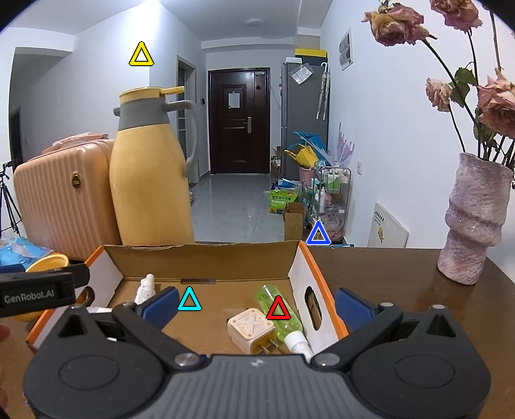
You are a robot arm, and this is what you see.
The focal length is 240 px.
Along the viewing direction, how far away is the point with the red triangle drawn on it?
28 centimeters
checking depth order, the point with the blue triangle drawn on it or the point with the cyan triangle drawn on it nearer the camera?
the point with the cyan triangle drawn on it
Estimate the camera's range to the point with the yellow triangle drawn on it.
189 centimeters
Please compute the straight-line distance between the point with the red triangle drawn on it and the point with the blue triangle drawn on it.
183 centimeters
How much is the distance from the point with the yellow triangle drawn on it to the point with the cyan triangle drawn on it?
287 centimeters
